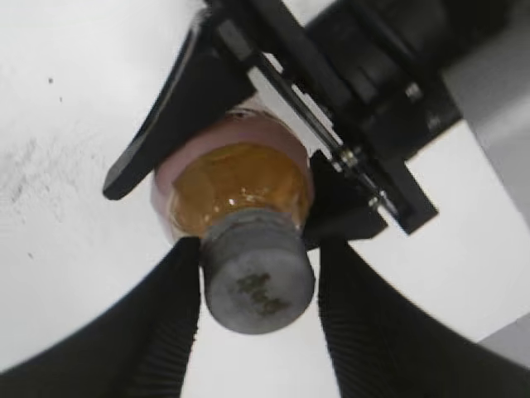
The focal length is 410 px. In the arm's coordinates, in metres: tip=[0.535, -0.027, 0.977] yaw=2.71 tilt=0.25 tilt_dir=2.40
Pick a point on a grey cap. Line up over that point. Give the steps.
Grey cap: at (258, 286)
Going straight down, the gripper lands at: (262, 268)
Error right in the image ~ -0.007 m
Error up in the image ~ 0.012 m (measured in the arm's xy plane; from this camera angle, the point appears below the landing spot)
Image right, in the arm's axes = (cos(yaw), sin(yaw)) = (cos(2.71), sin(2.71)) = (-0.908, 0.418)
Image up, in the arm's axes = (-sin(yaw), cos(yaw)) = (-0.418, -0.908)
Move = error right * image right + error up * image up = -0.007 * (-0.908, 0.418) + 0.012 * (-0.418, -0.908) = (0.001, -0.014) m
New position = tip + move = (0.535, -0.027) + (0.001, -0.014) = (0.536, -0.041) m
Length of the move = sqrt(0.001**2 + (-0.014)**2) = 0.014 m
Lined up to begin with (within 0.02 m)? 0.014 < 0.02, so yes
